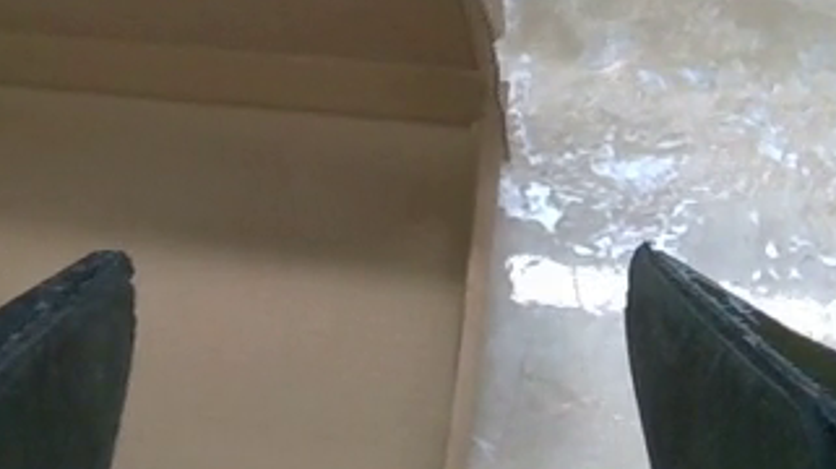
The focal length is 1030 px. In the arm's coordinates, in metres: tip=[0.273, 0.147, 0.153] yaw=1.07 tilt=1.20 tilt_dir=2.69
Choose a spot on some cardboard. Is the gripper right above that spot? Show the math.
Cardboard: at (204, 61)
Spot straight below the gripper: (450, 373)
Gap right in the image ≈ -0.063 m
Gap up in the image ≈ 0.080 m
Image right, in the arm's axes = (cos(yaw), sin(yaw)) = (cos(1.07), sin(1.07)) = (0.480, 0.877)
Image up, in the arm's axes = (-sin(yaw), cos(yaw)) = (-0.877, 0.480)
Move = gap right × image right + gap up × image up = -0.063 × (0.480, 0.877) + 0.080 × (-0.877, 0.480) = (-0.100, -0.017) m
New position = tip + move = (0.273, 0.147) + (-0.100, -0.017) = (0.173, 0.130) m
Distance to move = √((-0.100)² + (-0.017)²) = 0.101 m
Lined up (within 0.02 m)? 0.101 ≥ 0.02, so no
